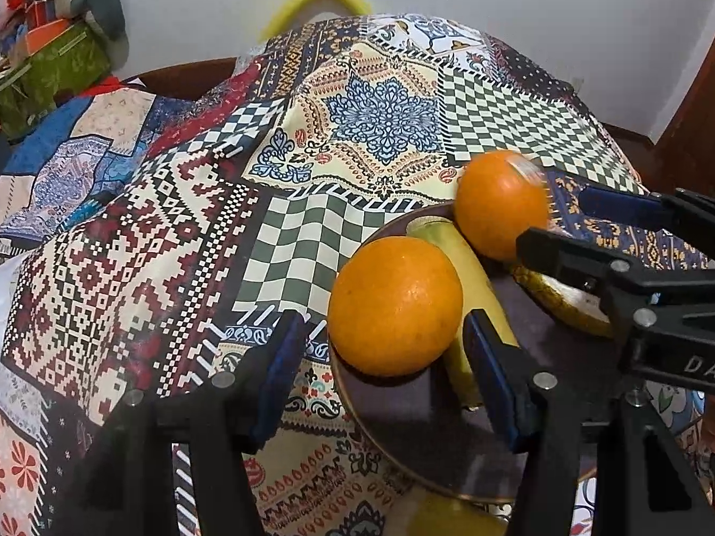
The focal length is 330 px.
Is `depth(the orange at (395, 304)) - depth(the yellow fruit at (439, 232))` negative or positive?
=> negative
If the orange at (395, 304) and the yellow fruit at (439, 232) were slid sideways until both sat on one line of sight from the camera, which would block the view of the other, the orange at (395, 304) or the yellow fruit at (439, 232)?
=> the orange
